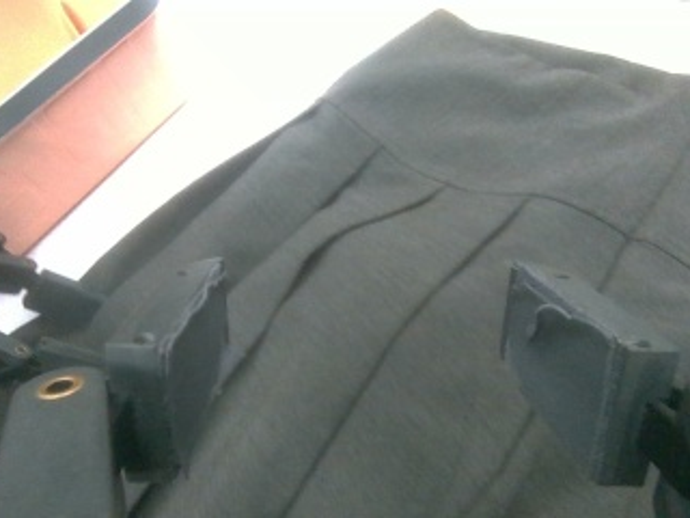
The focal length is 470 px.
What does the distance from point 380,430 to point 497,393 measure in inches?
1.75

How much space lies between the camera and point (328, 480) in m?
0.167

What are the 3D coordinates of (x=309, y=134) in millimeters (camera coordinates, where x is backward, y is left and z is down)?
(-277, 21, -73)

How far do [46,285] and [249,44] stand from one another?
0.271 metres

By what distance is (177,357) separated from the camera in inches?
2.79

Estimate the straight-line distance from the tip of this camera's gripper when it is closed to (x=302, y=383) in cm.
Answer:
8.7

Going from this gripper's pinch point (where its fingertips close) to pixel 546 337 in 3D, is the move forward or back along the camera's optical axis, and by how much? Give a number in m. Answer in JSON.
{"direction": "back", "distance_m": 0.025}

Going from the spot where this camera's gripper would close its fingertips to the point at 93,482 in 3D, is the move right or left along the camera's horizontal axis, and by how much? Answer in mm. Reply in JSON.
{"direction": "left", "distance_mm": 31}

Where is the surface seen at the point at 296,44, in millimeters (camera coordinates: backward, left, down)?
(-387, 41, -179)

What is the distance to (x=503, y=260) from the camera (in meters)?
0.207

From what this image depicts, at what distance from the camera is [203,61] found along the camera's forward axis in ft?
1.293

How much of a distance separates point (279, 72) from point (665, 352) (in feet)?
1.168

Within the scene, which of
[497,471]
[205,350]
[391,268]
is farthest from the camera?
[391,268]

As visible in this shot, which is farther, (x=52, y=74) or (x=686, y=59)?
(x=686, y=59)

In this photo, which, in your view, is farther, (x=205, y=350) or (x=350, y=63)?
(x=350, y=63)

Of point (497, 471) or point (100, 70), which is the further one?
point (100, 70)

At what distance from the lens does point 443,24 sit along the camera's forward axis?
33.3 cm

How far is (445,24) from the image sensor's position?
0.333 metres

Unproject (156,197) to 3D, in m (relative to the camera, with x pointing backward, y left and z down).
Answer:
(-0.321, 0.132, -0.043)

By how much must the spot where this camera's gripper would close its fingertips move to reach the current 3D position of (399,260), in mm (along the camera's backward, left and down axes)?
(-99, -21, -8)

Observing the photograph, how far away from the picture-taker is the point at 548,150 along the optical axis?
0.253m

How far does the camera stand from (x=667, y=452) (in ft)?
0.221

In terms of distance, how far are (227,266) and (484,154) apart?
5.92 inches

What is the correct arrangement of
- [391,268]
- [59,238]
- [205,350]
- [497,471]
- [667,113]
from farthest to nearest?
[59,238] > [667,113] > [391,268] > [497,471] > [205,350]

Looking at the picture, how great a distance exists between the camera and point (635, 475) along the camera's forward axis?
74 millimetres

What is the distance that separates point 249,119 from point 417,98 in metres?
0.129
